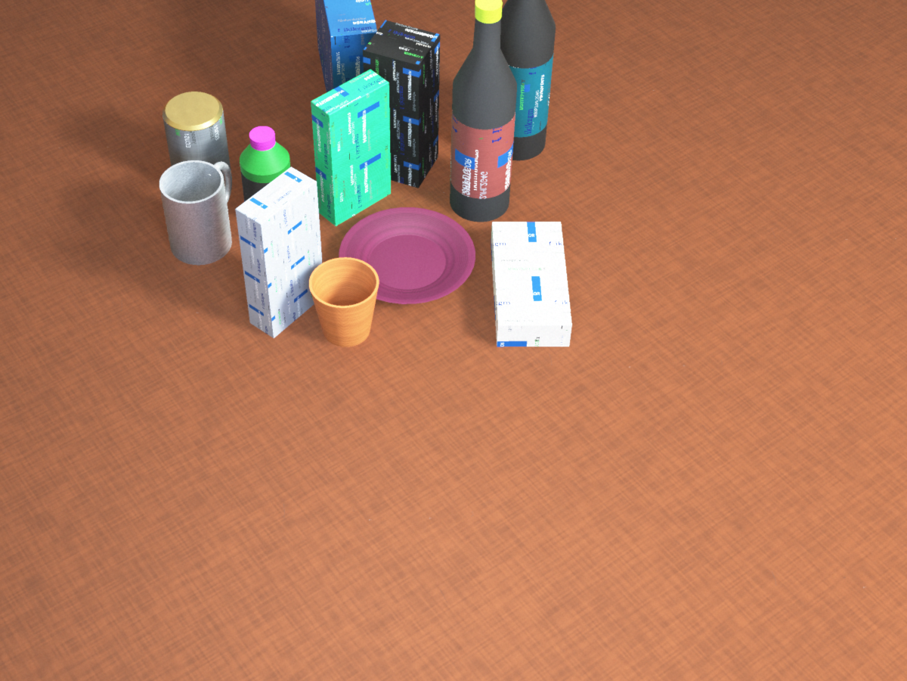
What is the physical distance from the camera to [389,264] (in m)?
1.72

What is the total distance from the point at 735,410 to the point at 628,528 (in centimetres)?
20.8

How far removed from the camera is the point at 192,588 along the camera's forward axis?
1421 millimetres

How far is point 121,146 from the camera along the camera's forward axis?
1862 millimetres

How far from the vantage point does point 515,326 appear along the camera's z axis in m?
1.62

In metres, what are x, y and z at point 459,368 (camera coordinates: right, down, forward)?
(0.007, 0.032, 1.620)

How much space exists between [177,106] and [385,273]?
0.33 meters

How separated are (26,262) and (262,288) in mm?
332

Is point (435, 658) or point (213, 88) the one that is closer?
point (435, 658)

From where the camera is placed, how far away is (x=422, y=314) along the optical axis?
1674 millimetres

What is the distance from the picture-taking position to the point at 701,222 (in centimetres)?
178.9

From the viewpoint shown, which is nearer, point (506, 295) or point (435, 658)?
point (435, 658)

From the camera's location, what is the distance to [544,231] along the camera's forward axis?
1717 millimetres

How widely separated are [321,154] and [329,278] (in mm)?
167

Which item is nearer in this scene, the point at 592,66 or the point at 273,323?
the point at 273,323

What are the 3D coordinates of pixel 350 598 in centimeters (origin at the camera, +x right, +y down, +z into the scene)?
(-10.3, 25.8, 141.7)

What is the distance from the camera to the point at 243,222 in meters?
1.53
